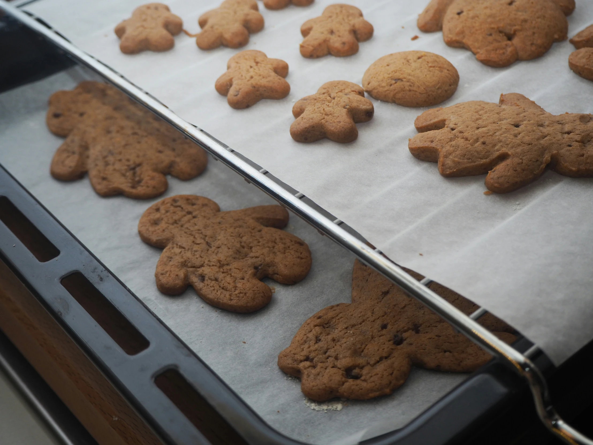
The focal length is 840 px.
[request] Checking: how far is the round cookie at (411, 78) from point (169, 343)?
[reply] I get 8.9 in.
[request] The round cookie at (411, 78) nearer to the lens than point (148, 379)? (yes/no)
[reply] no
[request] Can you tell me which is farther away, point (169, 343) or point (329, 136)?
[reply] It would be point (329, 136).
